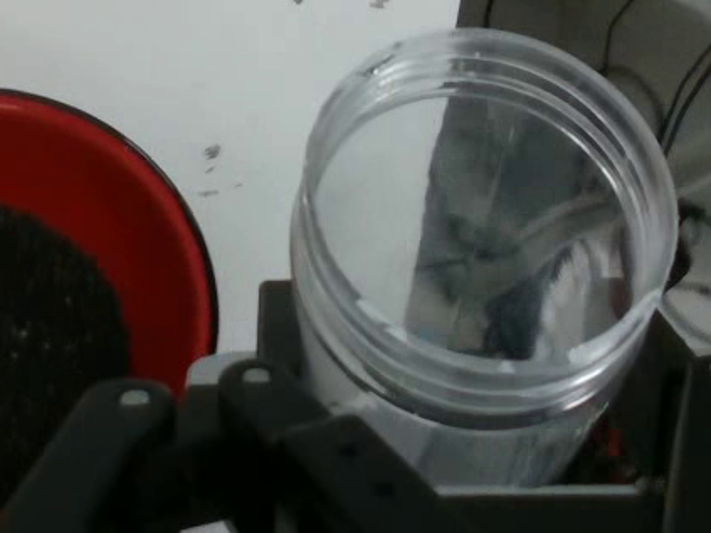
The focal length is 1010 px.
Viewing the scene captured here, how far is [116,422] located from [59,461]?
0.01 metres

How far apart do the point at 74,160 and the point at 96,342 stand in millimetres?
67

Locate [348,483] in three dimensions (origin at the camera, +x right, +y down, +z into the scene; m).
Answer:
(-0.001, 0.023, 0.112)

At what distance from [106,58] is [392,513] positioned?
366mm

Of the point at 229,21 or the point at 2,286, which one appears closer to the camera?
the point at 2,286

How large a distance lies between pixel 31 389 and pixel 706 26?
128.7 centimetres

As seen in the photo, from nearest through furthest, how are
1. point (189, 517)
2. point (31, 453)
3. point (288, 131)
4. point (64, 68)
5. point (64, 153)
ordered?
point (189, 517) < point (31, 453) < point (64, 153) < point (64, 68) < point (288, 131)

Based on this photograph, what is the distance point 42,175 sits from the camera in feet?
1.21

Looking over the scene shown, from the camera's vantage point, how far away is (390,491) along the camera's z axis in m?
0.11

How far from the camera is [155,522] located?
13.8 centimetres

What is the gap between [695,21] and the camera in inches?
55.51

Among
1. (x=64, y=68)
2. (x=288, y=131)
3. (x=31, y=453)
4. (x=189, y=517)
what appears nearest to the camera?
(x=189, y=517)

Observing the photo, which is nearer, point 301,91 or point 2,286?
point 2,286

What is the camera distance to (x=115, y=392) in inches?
5.53

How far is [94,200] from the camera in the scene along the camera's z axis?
14.69 inches

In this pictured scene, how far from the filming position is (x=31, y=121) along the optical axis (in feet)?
1.15

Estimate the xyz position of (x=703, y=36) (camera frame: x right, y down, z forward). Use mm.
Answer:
(470, -314, 1409)

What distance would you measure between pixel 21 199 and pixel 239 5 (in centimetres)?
15.6

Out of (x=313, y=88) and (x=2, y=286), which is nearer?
(x=2, y=286)

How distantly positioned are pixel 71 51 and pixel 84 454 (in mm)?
337

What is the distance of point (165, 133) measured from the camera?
1.433 ft

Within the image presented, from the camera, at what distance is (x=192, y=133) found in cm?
44.3

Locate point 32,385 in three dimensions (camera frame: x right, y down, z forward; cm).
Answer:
(-10.8, 4.0, 33.6)
